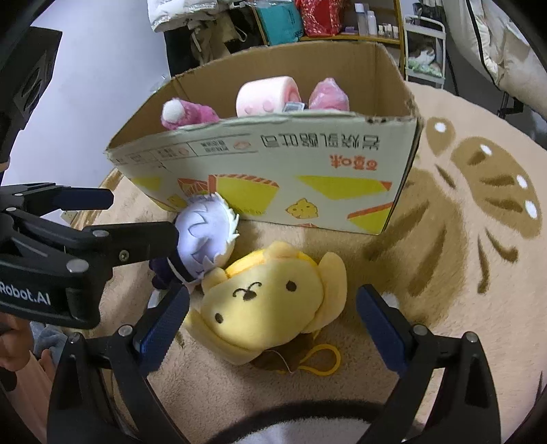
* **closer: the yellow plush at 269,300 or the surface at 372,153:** the surface at 372,153
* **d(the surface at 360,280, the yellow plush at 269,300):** 0.073 meters
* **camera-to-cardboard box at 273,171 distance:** 0.119 meters
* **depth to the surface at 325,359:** 0.121 meters
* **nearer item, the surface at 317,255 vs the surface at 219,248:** the surface at 219,248
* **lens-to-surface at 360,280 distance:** 0.144 meters
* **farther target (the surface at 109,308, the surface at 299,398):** the surface at 109,308
